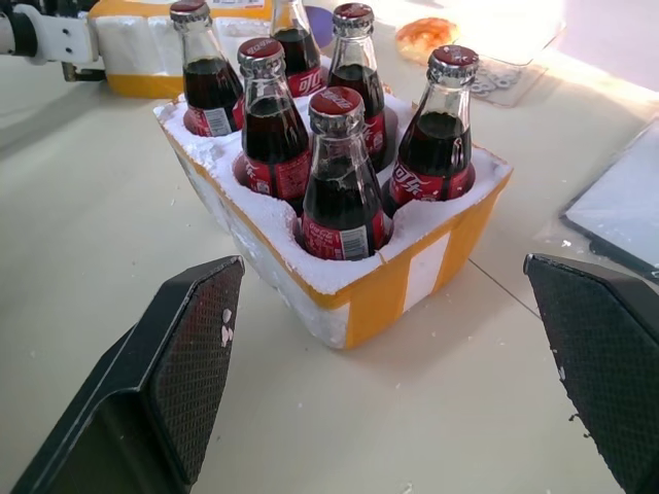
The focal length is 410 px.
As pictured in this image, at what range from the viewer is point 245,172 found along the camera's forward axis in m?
0.305

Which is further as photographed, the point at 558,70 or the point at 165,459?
the point at 558,70

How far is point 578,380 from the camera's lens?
0.080 meters

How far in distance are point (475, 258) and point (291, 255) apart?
19.4 cm

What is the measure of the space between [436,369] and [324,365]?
84 millimetres

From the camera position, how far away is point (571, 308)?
3.24 inches

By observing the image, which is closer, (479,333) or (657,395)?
(657,395)

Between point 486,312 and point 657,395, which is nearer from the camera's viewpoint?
point 657,395

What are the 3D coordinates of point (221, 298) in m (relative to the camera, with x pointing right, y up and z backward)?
(-0.022, -0.011, -0.085)

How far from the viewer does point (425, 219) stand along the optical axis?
25.6 centimetres

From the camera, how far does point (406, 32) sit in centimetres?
58.9

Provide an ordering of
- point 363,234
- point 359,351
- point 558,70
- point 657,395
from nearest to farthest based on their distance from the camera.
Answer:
point 657,395 < point 363,234 < point 359,351 < point 558,70

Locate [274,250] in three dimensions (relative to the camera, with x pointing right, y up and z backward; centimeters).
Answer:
(-3.1, -0.4, -25.4)

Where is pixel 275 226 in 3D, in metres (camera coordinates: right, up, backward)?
(-0.031, 0.011, -0.259)

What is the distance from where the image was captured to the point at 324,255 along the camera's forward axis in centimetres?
25.0

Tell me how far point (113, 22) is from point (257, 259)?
376mm

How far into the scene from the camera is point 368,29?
10.81 inches

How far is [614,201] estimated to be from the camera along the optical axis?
393 mm

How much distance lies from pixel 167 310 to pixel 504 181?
0.264m

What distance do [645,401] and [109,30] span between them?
0.592 meters

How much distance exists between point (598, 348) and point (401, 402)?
9.28 inches

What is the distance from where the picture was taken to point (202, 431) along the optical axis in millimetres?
72

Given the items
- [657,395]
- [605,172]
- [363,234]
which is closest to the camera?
[657,395]
